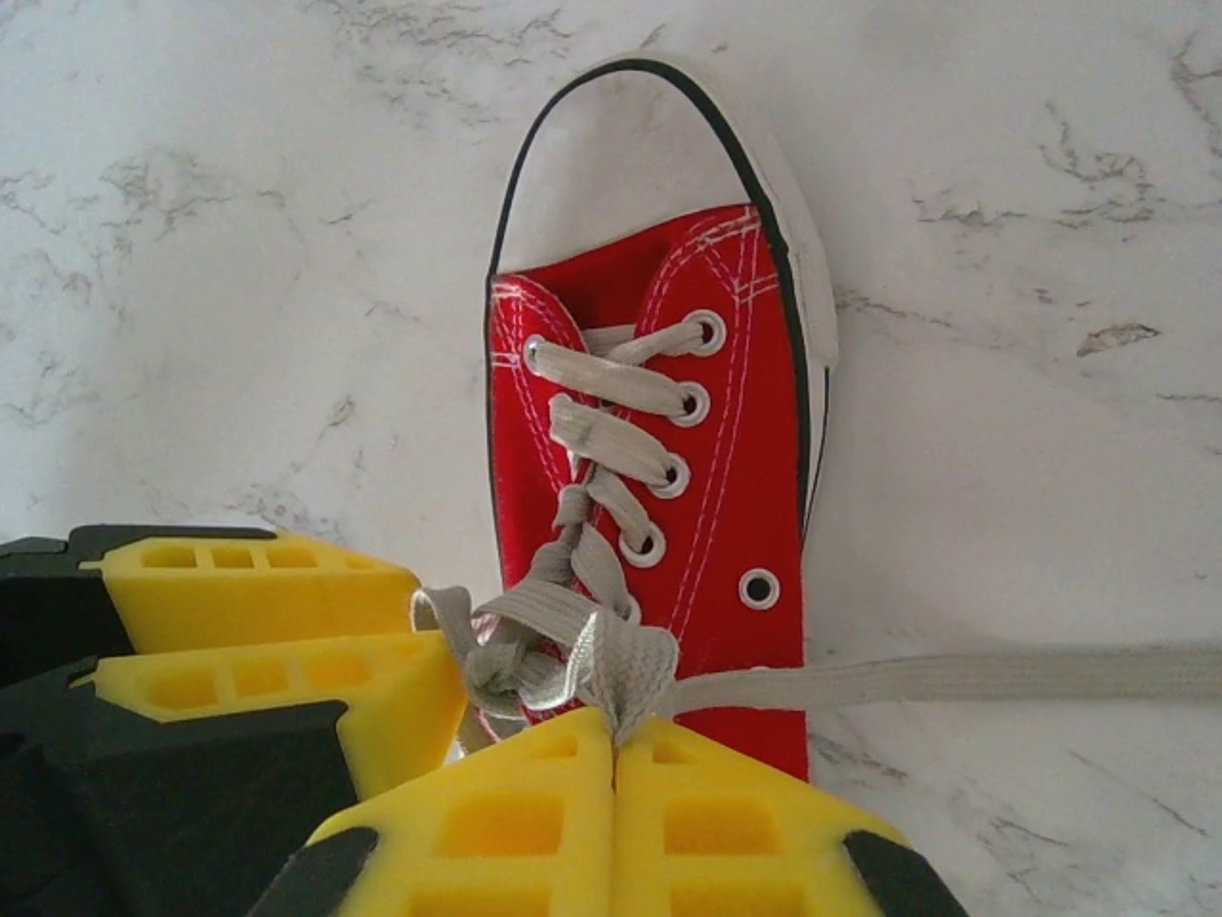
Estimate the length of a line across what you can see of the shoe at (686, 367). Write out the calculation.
True span ≈ 8.3 cm
Edges: (491, 367), (829, 367)
Span in pixels = 829 − 491 = 338 px
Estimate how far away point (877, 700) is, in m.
0.17
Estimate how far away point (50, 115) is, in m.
0.37
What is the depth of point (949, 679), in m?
0.17
